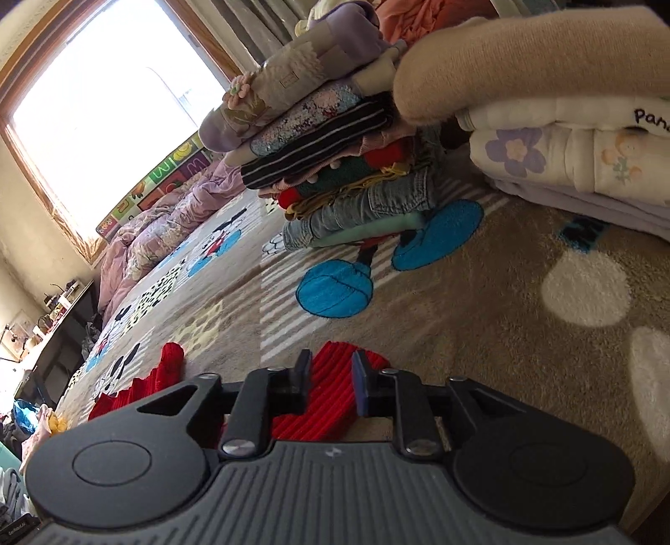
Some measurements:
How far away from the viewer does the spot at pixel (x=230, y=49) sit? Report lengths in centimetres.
134.0
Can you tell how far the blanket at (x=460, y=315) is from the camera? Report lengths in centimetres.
20.4
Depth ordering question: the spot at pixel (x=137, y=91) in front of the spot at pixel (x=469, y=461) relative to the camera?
no
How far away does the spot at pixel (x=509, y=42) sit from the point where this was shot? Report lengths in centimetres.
12.4
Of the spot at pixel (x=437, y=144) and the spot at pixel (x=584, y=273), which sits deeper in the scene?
spot at pixel (x=437, y=144)
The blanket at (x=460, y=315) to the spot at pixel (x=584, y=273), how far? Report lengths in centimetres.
9.7
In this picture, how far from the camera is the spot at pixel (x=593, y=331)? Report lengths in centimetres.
13.3
